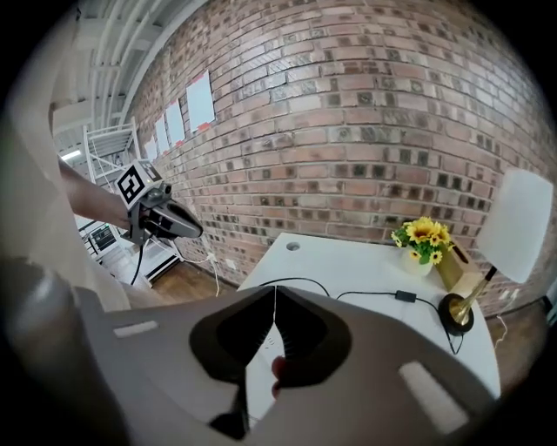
- depth to the spot at pixel (381, 132) (centimeters): 31.0
- the spot at pixel (275, 246) distance from viewpoint (centimeters): 56.4
- depth reading for the spot at pixel (229, 126) (centimeters): 50.9
- more distant: the spot at pixel (318, 111) or the spot at pixel (206, 270): spot at pixel (206, 270)
- deeper object, the spot at pixel (224, 150) vs the spot at pixel (206, 208): spot at pixel (206, 208)
- the spot at pixel (381, 132) ↔ the spot at pixel (229, 126) distance (centimeters): 61.2
- Euclidean the spot at pixel (224, 150)–the spot at pixel (318, 111) (centimeters): 45.7
